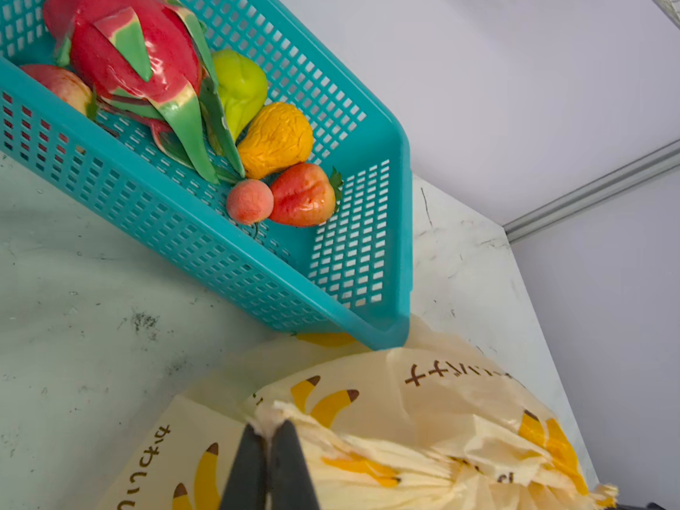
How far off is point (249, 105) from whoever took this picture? 35.1 centimetres
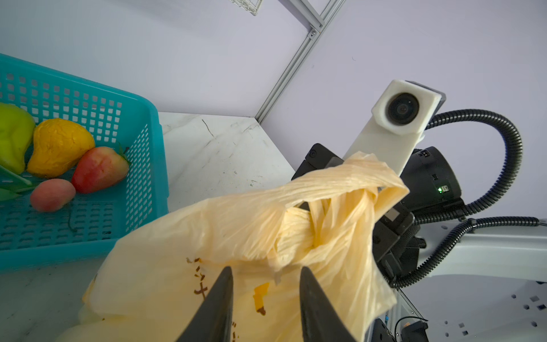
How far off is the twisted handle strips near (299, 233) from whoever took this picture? 10.6 centimetres
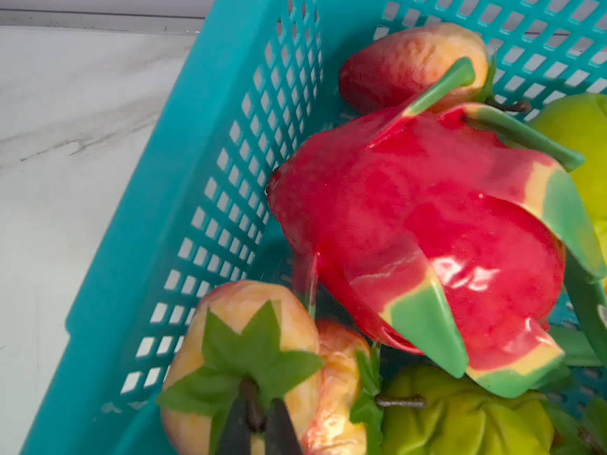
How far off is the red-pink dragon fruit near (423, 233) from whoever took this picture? 12.1 centimetres
